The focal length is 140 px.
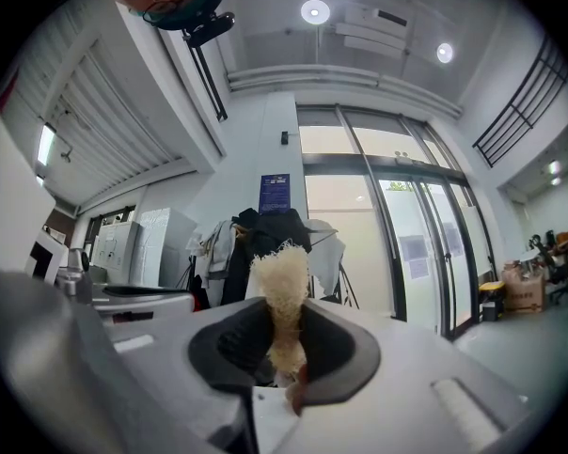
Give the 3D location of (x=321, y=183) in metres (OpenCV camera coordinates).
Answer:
(0.503, -0.590, 1.833)

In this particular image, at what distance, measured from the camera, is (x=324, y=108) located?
100.09 inches

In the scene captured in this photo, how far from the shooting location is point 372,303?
1.228 m

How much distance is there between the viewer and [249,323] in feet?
0.240

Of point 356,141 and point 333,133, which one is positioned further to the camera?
point 333,133

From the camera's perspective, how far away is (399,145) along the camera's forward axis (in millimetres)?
2022

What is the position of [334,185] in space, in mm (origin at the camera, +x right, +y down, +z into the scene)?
(680, -564, 1806)

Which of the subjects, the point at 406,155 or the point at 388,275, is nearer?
the point at 388,275

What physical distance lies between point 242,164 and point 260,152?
10.21 inches

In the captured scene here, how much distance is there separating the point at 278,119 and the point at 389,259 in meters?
2.435

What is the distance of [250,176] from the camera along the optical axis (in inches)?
58.12

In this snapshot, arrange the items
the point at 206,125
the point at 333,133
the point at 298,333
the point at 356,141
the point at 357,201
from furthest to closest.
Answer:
the point at 333,133
the point at 356,141
the point at 357,201
the point at 206,125
the point at 298,333

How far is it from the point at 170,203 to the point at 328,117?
317.9 cm

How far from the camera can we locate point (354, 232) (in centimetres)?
153.1

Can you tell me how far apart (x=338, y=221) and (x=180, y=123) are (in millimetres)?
1926

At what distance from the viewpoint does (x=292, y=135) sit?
5.473ft

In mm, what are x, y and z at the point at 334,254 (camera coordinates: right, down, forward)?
(322, 175, 862)

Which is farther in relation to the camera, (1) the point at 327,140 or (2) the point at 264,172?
(1) the point at 327,140

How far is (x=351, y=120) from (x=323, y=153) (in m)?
1.471

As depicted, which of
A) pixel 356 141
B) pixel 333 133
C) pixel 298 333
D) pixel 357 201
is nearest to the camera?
pixel 298 333

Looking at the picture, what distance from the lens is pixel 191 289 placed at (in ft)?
2.795

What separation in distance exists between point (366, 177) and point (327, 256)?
155.6 centimetres

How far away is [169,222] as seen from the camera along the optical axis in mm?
978
